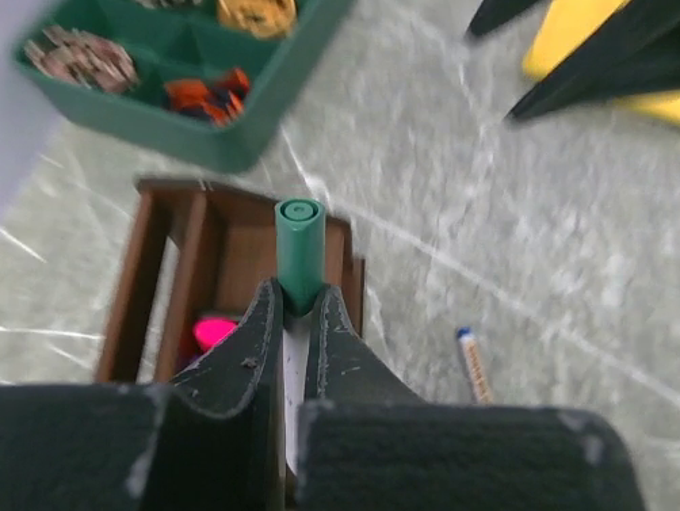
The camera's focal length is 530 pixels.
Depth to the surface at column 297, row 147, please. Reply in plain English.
The depth of the surface at column 297, row 147 is 19.5 in.

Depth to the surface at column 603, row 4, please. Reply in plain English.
The depth of the surface at column 603, row 4 is 20.4 in.

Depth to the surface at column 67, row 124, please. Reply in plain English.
The depth of the surface at column 67, row 124 is 20.5 in.

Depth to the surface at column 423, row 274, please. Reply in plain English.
The depth of the surface at column 423, row 274 is 17.1 in.

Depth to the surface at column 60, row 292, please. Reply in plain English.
The depth of the surface at column 60, row 292 is 17.4 in.

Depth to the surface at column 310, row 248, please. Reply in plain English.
The depth of the surface at column 310, row 248 is 5.1 in.

